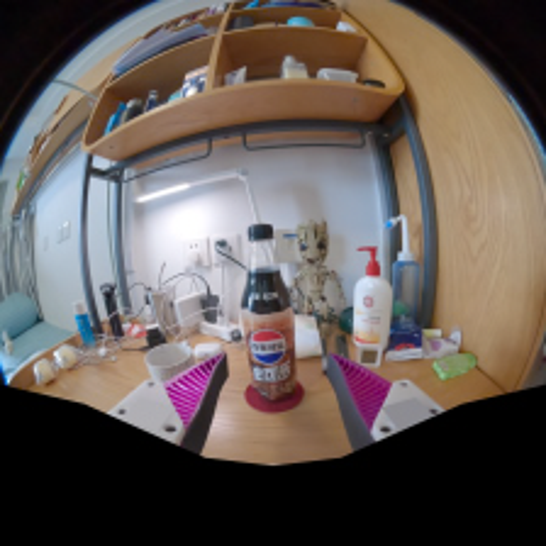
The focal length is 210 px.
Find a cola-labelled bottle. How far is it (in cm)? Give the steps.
Location: (266, 310)
Endpoints: (241, 314), (290, 311)
Size in the image = √((290 − 241)² + (314 − 311)²) = 49 px
True size ≈ 5.5 cm
Distance from the camera = focal length × true size / size in the image = 210 × 5.5 / 49 = 23.6 cm
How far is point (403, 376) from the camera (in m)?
0.268
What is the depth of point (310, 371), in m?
0.338
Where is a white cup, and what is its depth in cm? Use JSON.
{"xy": [176, 354], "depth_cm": 32.2}
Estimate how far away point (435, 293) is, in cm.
37.9
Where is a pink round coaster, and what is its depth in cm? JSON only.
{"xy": [252, 396], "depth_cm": 28.2}
